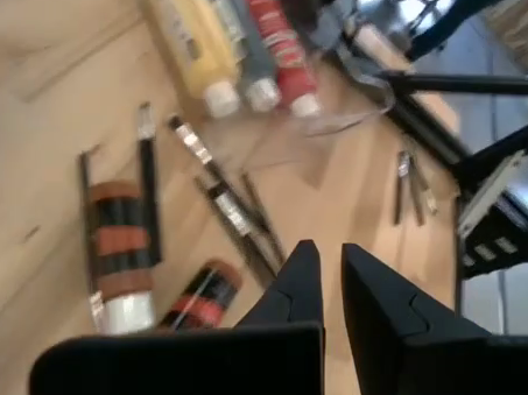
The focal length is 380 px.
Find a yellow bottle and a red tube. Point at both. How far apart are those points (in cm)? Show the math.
Yellow bottle: pixel (182, 9), depth ≈ 34.8 cm
Red tube: pixel (296, 80), depth ≈ 39.9 cm
Difference across the image ≈ 11.7 cm
Depth difference = 39.9 − 34.8 = 5.1 cm
Distance = √(difference across the image² + depth difference²) = √(11.7² + 5.1²) = 12.8 cm
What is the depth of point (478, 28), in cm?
430.5
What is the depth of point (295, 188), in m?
0.397
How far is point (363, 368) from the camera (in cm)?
8.3
